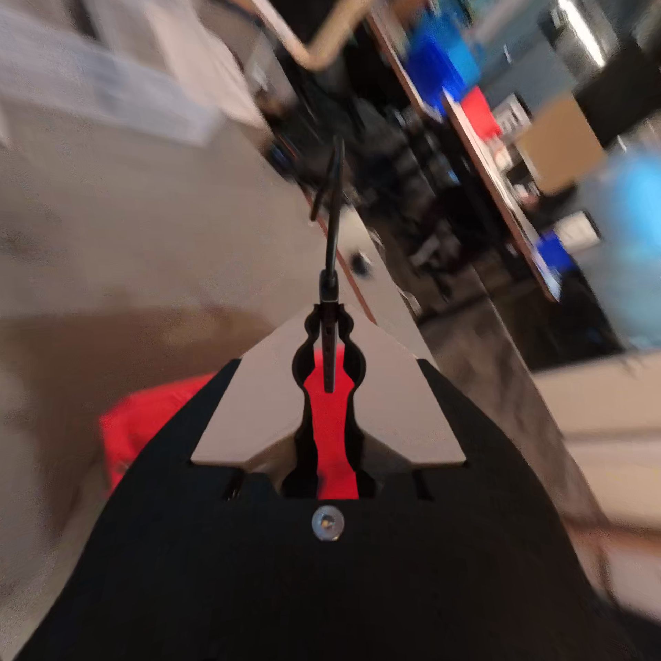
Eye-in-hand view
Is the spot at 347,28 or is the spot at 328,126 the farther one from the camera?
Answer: spot at 328,126
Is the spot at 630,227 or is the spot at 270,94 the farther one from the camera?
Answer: spot at 630,227
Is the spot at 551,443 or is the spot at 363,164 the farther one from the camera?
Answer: spot at 551,443
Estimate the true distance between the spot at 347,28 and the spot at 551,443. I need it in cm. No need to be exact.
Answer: 420
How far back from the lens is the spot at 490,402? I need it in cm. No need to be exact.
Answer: 258
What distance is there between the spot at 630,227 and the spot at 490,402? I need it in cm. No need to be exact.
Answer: 220
